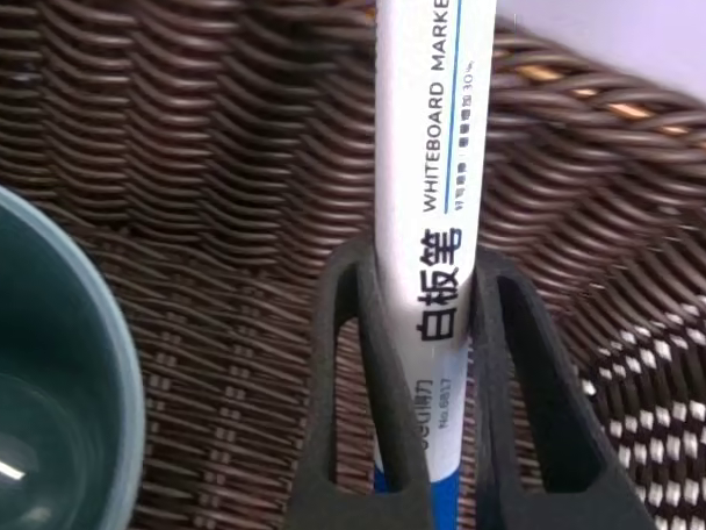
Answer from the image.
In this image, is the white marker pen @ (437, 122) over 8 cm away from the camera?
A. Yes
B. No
A. Yes
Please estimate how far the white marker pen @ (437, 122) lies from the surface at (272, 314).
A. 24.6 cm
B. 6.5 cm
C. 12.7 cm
C. 12.7 cm
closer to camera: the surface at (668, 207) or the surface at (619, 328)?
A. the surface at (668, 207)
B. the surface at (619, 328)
A. the surface at (668, 207)
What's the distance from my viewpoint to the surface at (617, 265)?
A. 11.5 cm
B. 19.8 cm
B. 19.8 cm
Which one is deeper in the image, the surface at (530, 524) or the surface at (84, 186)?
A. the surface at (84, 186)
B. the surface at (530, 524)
A. the surface at (84, 186)
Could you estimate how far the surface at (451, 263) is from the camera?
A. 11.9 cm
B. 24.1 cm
A. 11.9 cm
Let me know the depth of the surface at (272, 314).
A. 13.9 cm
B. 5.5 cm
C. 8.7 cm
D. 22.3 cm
D. 22.3 cm
